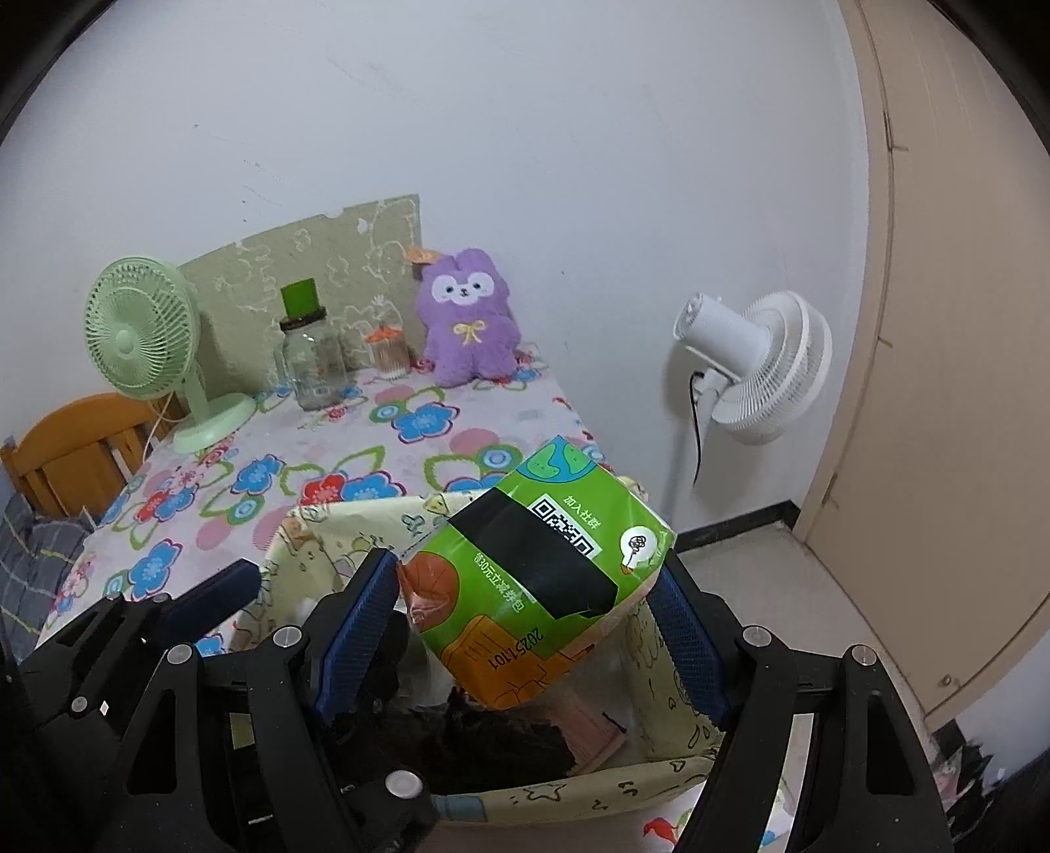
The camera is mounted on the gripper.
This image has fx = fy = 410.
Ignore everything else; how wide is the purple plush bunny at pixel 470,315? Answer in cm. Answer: Somewhere near 12.8 cm.
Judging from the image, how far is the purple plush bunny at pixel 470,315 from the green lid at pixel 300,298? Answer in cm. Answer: roughly 24.3 cm
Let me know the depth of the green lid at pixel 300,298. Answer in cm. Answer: The depth is 46.5 cm.
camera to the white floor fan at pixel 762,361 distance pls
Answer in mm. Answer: Around 568 mm.
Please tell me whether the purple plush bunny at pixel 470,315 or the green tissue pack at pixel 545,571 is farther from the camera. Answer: It would be the purple plush bunny.
